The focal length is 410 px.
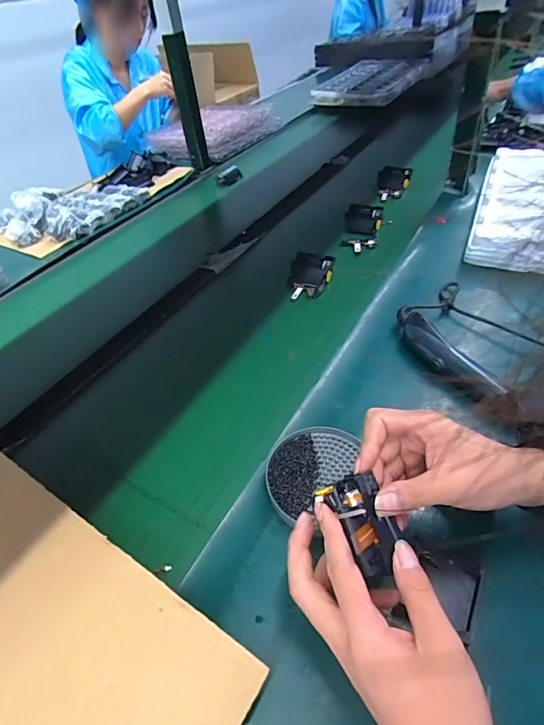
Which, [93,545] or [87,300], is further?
[87,300]

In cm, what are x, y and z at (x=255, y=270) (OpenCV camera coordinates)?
(-3.3, -18.9, 83.2)

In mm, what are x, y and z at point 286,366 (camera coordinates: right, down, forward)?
(20, 5, 581)

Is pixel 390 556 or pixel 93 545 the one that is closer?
pixel 390 556

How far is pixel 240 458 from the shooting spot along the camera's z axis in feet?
1.59

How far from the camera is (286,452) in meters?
0.44

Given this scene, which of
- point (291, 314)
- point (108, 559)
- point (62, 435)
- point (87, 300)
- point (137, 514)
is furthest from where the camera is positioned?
point (87, 300)

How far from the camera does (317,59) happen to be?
2.17 m

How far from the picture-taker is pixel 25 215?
0.95 meters

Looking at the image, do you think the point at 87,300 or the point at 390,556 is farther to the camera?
the point at 87,300

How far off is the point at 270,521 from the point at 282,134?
4.351 feet

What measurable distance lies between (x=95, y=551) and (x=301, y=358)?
0.34 metres

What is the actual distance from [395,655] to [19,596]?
296 mm

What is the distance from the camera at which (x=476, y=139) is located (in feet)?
2.62

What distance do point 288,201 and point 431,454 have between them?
0.84 m

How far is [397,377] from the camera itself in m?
0.53

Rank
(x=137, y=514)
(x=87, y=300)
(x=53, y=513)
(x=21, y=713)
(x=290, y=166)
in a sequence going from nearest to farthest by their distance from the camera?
1. (x=21, y=713)
2. (x=53, y=513)
3. (x=137, y=514)
4. (x=87, y=300)
5. (x=290, y=166)

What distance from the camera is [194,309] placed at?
28.75 inches

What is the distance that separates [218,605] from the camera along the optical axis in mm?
359

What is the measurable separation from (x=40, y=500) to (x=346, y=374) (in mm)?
371

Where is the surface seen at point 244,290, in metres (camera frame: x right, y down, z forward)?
(-0.055, -0.143, 0.806)

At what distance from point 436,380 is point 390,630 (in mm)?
328

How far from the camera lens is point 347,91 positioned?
4.690 feet
